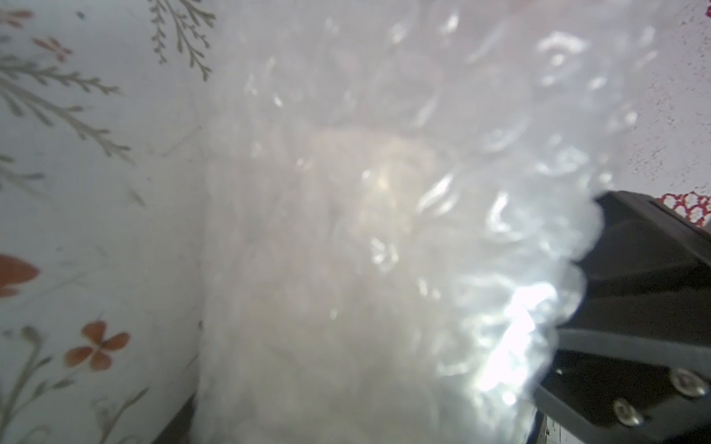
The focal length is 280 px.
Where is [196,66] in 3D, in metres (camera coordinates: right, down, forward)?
(-0.049, -0.044, 0.081)

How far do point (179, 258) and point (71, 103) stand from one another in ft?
0.148

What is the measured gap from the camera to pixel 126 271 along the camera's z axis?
73mm

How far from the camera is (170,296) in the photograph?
8.3 cm

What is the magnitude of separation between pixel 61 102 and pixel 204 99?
34mm

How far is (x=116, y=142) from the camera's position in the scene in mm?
69

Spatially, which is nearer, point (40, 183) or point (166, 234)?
point (40, 183)

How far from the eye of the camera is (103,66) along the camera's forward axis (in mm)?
64

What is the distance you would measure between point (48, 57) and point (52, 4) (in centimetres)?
1.1

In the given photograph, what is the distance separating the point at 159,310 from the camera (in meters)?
0.081

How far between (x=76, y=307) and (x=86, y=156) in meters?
0.035

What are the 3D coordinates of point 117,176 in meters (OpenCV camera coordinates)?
(-0.063, -0.011, 0.070)

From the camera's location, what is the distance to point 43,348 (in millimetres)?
61

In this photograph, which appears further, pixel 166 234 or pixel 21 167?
pixel 166 234

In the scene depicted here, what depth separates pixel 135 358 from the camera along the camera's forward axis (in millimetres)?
77

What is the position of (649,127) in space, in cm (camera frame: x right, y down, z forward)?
(50.7, -15.5, 52.0)

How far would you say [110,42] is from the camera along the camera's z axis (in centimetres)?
6.4

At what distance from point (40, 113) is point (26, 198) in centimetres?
1.8

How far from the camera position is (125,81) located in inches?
2.66

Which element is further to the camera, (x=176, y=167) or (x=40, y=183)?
(x=176, y=167)
